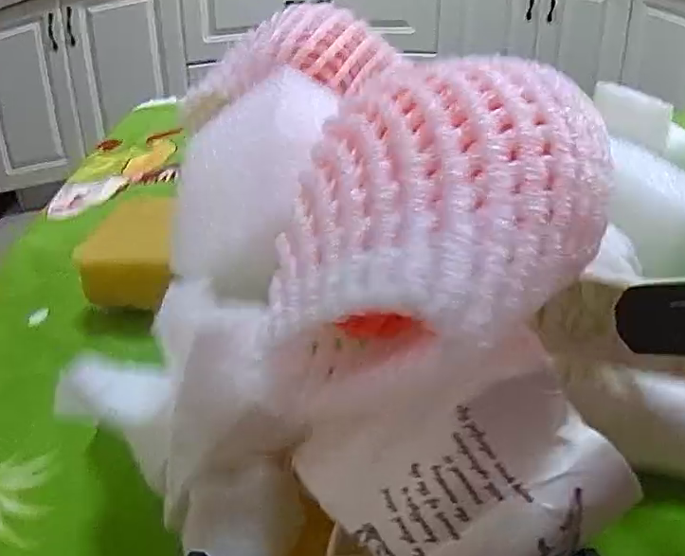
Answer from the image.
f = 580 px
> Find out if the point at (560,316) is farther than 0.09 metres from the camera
yes
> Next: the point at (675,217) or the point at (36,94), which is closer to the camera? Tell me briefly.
It's the point at (675,217).
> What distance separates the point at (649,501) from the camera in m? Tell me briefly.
That's 0.15 metres.
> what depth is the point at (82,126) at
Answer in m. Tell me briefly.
That's 1.75 metres.
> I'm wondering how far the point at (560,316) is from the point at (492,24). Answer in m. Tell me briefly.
Somewhere around 1.68 metres.
